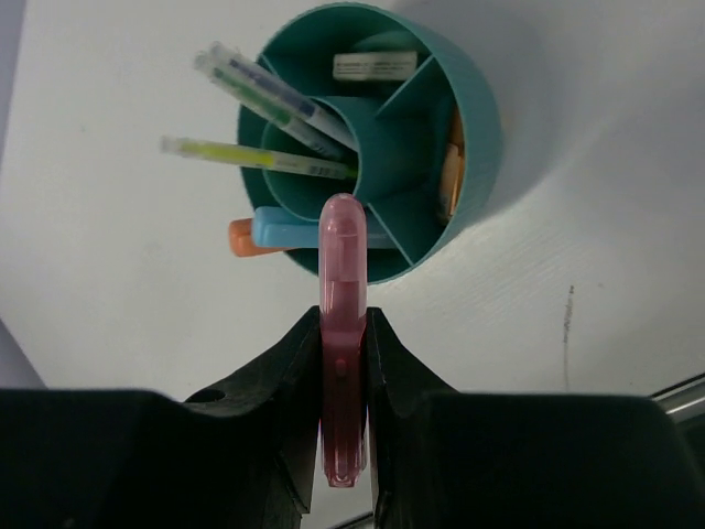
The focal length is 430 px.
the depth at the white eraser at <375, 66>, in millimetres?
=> 247 millimetres
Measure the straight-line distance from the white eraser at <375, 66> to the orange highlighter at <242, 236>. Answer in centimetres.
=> 12.4 centimetres
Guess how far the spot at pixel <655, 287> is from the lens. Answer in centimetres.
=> 25.7 centimetres
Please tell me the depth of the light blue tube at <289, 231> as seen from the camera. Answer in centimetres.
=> 23.5 centimetres
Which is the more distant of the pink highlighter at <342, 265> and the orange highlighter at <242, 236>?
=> the orange highlighter
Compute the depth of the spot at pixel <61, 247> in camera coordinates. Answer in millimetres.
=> 630 millimetres
